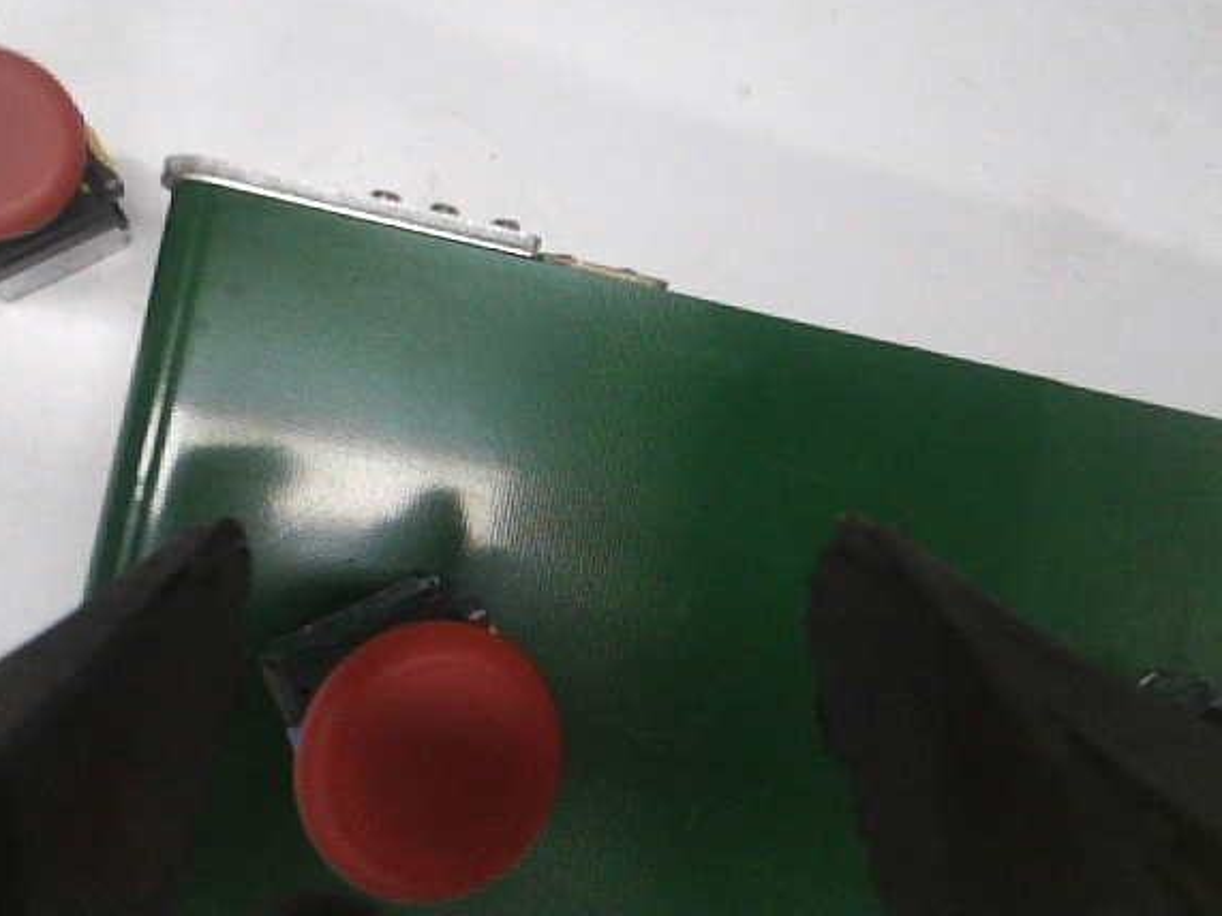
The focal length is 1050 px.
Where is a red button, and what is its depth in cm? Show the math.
Pixel: (424, 754)
Endpoints: (294, 760), (563, 760)
Span in the image = 563 - 294 = 269 px
Physical span ≈ 4.0 cm
Distance from the camera = focal length × physical span / span in the image = 1050 × 4.0 / 269 = 15.6 cm
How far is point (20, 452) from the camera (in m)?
0.265
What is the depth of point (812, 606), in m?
0.122
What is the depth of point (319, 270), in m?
0.221
